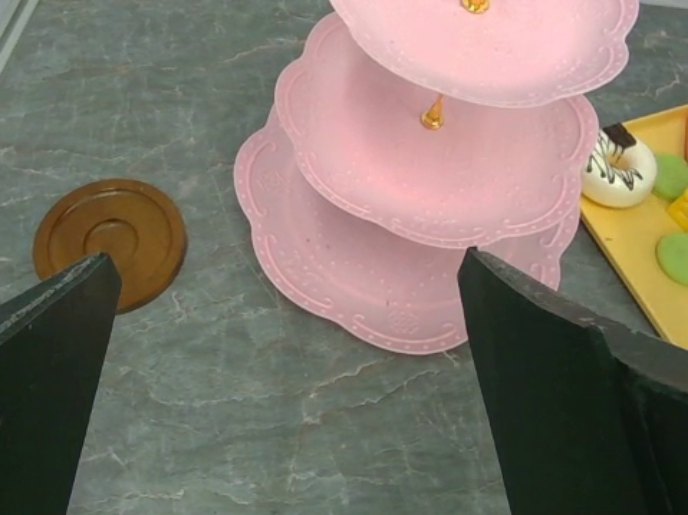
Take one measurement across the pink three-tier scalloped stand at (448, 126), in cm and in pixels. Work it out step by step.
Real size ≈ 19.7 cm
Edge pixels: (283, 71), (581, 170)
Size in pixels = √((581 − 283)² + (170 − 71)²) = 314 px
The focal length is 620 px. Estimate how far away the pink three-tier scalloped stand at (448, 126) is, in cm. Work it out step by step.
Depth = focal length × real size / size in pixels = 620 × 19.7 / 314 = 38.9 cm
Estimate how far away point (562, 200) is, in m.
0.366
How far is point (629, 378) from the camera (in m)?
0.076
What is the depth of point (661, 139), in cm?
53.8
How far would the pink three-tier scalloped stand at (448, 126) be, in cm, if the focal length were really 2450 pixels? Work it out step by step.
Depth = focal length × real size / size in pixels = 2450 × 19.7 / 314 = 153.7 cm
